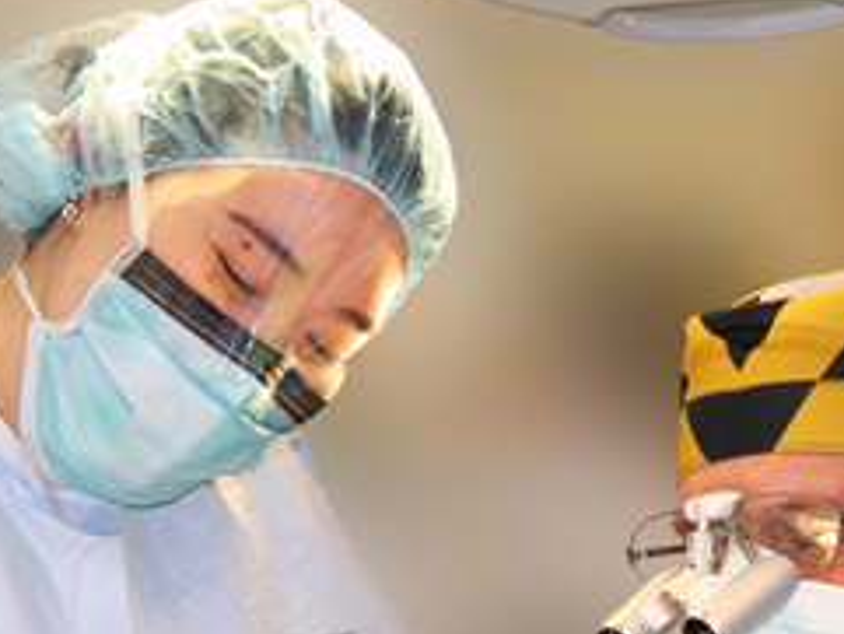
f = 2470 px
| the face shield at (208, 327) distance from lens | 1.3 m |
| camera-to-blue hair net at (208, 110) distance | 1.3 m |
